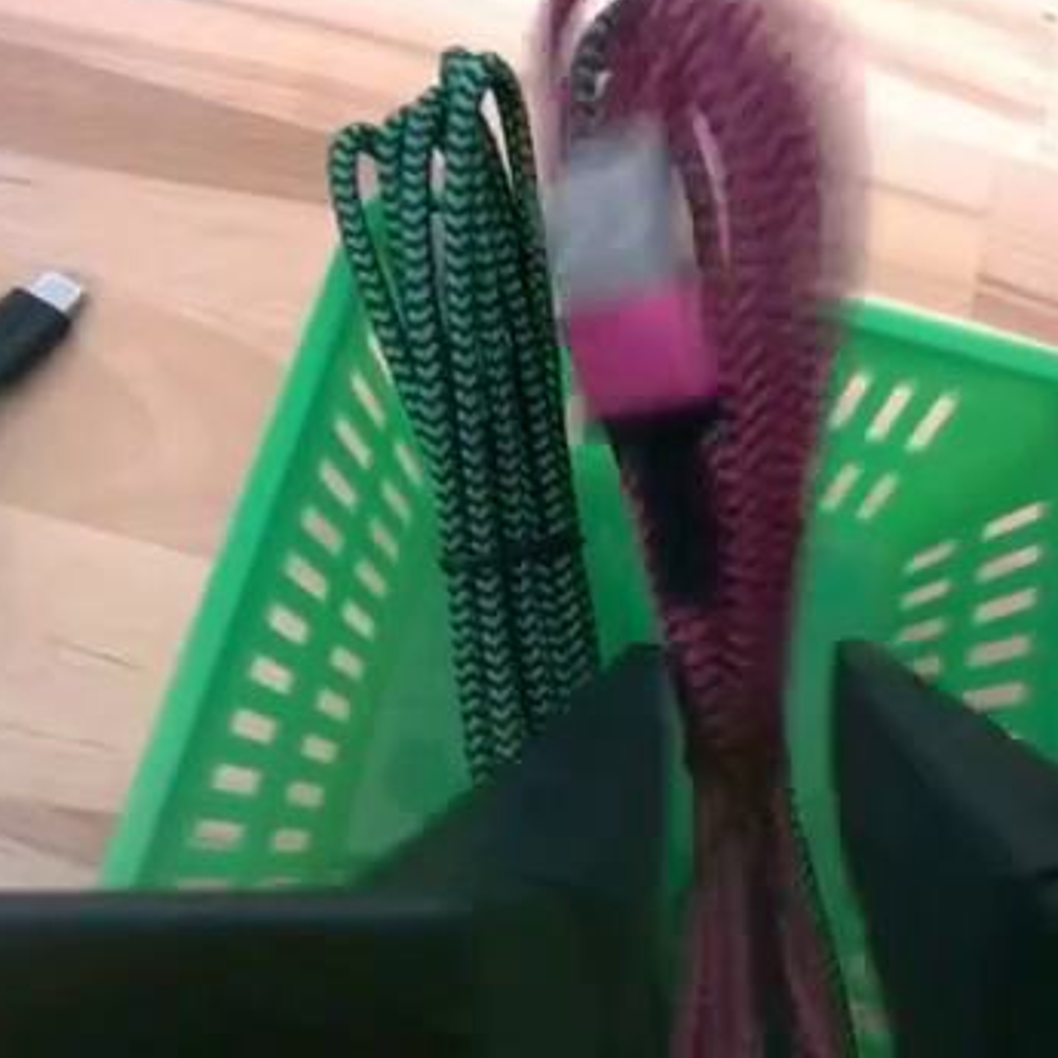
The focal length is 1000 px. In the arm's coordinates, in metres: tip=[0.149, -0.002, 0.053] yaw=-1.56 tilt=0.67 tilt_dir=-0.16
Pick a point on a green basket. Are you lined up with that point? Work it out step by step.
Green basket: at (305, 765)
Where the gripper would land if lowered vertically: (756, 680)
Offset right in the picture ≈ -0.056 m
Offset up in the picture ≈ -0.007 m
Picture right, in the arm's axes = (cos(yaw), sin(yaw)) = (cos(-1.56), sin(-1.56)) = (0.011, -1.000)
Picture up, in the arm's axes = (-sin(yaw), cos(yaw)) = (1.000, 0.011)
Move = offset right · picture right + offset up · picture up = -0.056 · (0.011, -1.000) + (-0.007) · (1.000, 0.011) = (-0.008, 0.056) m
New position = tip + move = (0.149, -0.002) + (-0.008, 0.056) = (0.141, 0.054) m
Length of the move = √((-0.008)² + 0.056²) = 0.057 m
Lined up (within 0.02 m)? 0.057 ≥ 0.02, so no
